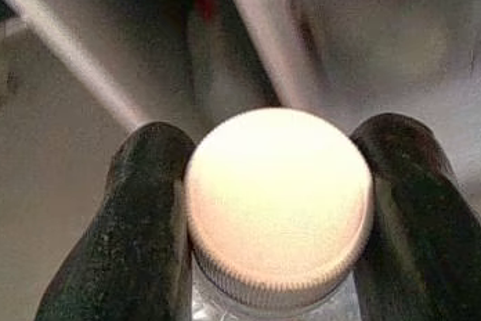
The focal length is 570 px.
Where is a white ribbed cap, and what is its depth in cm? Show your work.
Pixel: (278, 183)
Edge pixels: (278, 108), (278, 309)
Size in the image = 309 - 108 = 201 px
True size ≈ 3.0 cm
Depth = focal length * true size / size in the image = 570 * 3.0 / 201 = 8.5 cm
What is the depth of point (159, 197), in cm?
7.5
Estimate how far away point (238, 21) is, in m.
0.449
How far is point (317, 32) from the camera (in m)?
0.653
